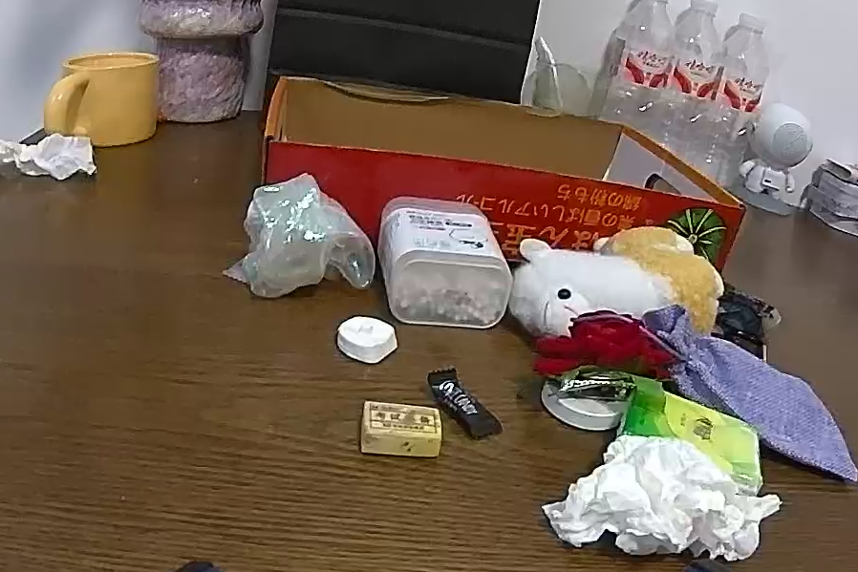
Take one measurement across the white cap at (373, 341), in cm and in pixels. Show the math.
True size: about 3.0 cm
Edges: (336, 332), (397, 347)
Apparent size = sqrt((397 - 336)^2 + (347 - 332)^2) = 63 px
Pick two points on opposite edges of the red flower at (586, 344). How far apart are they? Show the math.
True size: about 6.2 cm
Edges: (535, 343), (668, 347)
Apparent size = sqrt((668 - 535)^2 + (347 - 343)^2) = 133 px
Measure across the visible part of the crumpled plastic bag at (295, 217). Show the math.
True size: about 5.8 cm
Edges: (291, 179), (303, 286)
Apparent size = sqrt((303 - 291)^2 + (286 - 179)^2) = 108 px
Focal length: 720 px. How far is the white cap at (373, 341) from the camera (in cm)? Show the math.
Distance = focal length * true size / apparent size = 720 * 3.0 / 63 = 34.3 cm
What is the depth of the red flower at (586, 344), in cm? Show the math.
Distance = focal length * true size / apparent size = 720 * 6.2 / 133 = 33.6 cm
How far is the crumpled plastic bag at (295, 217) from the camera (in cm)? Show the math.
Distance = focal length * true size / apparent size = 720 * 5.8 / 108 = 38.7 cm
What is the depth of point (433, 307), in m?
0.376
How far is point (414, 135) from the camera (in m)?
0.615
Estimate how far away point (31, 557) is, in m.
0.206
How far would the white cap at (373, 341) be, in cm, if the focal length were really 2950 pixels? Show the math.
Distance = focal length * true size / apparent size = 2950 * 3.0 / 63 = 140.5 cm
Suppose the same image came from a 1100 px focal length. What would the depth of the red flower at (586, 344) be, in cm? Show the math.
Distance = focal length * true size / apparent size = 1100 * 6.2 / 133 = 51.3 cm
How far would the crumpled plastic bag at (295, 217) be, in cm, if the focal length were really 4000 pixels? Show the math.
Distance = focal length * true size / apparent size = 4000 * 5.8 / 108 = 214.8 cm
